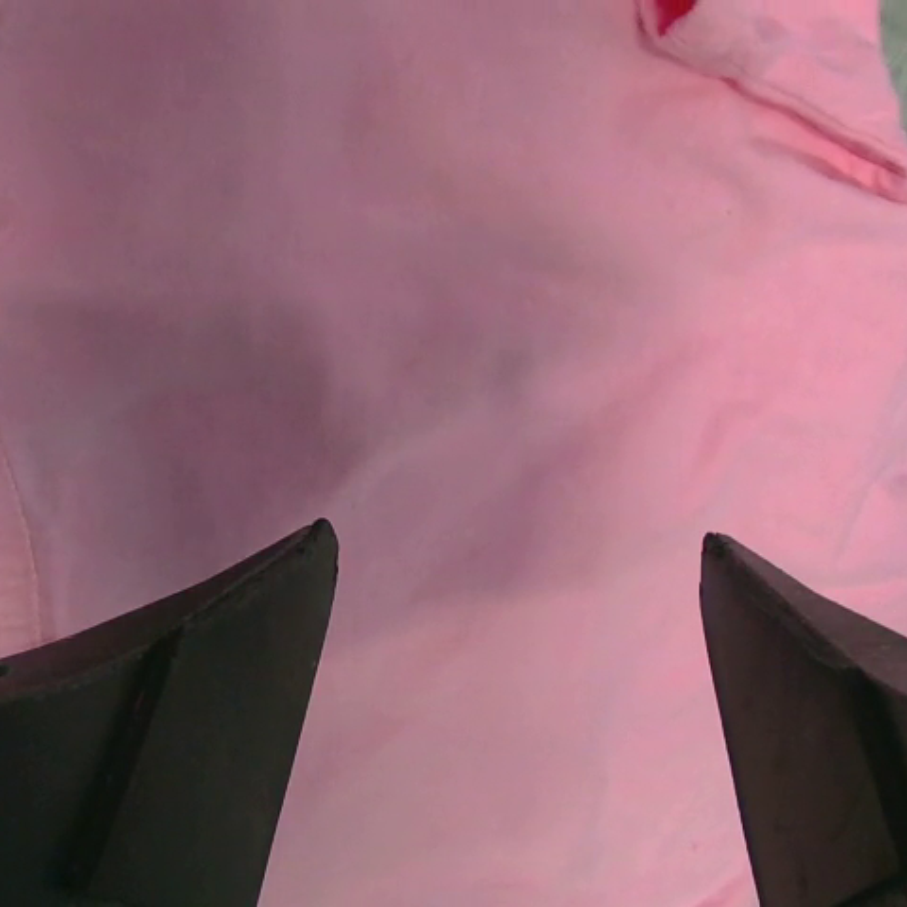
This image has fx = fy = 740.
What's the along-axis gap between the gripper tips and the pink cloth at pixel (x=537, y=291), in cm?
7.4 cm

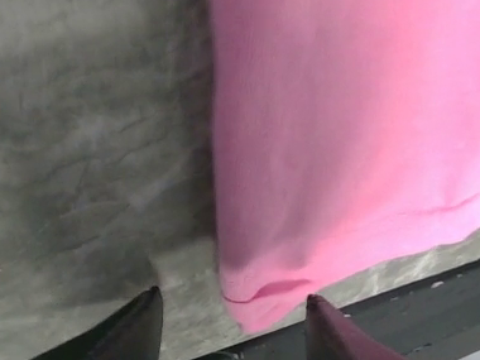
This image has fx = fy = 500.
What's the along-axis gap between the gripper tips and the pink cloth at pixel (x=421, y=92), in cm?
3.9 cm

